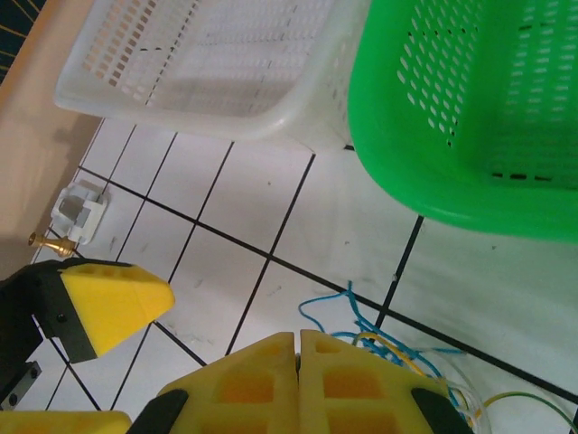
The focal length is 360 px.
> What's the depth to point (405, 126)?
0.165 meters
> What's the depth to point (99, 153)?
0.505 meters
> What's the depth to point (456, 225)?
0.124 meters
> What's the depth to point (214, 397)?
0.063 meters
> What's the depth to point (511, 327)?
0.181 meters
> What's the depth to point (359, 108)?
0.155 meters
